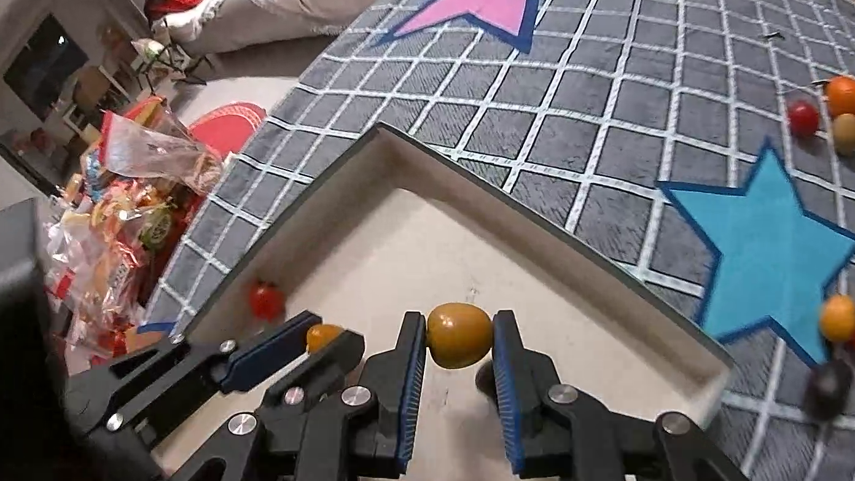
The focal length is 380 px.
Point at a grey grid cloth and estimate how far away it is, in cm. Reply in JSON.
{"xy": [589, 129], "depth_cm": 20.2}
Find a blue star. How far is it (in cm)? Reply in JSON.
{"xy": [767, 246], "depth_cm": 13.8}
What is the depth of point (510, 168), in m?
0.205
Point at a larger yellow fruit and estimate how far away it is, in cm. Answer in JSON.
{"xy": [460, 335], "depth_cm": 11.2}
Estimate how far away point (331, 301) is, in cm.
19.4
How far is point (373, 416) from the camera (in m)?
0.076
